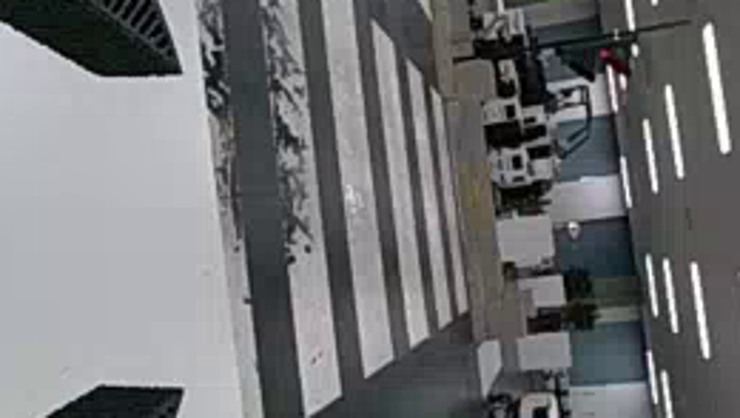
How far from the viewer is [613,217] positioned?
1330.6 centimetres

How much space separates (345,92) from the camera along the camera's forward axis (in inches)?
137.76

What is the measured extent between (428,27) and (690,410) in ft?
23.815

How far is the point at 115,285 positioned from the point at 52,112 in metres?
0.135

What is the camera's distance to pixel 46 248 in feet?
1.392

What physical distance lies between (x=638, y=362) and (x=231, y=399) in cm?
1428.9

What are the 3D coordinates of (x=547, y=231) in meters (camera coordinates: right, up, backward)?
(2.557, -0.329, -8.750)

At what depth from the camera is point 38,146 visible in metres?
0.432

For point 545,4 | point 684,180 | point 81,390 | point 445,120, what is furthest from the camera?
point 545,4

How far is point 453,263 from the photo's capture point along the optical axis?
5.895m

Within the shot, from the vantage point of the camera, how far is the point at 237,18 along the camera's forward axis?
2.393 meters

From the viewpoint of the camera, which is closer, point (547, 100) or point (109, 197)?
point (109, 197)

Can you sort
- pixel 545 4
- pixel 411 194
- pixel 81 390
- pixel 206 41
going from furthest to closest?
pixel 545 4
pixel 411 194
pixel 206 41
pixel 81 390

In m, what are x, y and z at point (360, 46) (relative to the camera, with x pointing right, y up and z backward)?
(-0.056, 1.005, -3.873)

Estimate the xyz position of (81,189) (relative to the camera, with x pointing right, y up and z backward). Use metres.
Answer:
(-0.211, 0.014, -0.463)

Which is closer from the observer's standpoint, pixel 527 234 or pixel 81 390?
pixel 81 390

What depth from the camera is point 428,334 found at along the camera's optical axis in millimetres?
4588

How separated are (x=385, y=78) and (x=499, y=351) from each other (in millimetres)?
4832

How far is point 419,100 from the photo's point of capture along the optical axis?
5.450 meters

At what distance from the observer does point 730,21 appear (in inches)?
208.02

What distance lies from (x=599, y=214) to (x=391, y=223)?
10.593m

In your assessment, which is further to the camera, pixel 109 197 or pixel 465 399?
pixel 465 399

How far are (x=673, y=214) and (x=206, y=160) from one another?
9609 millimetres
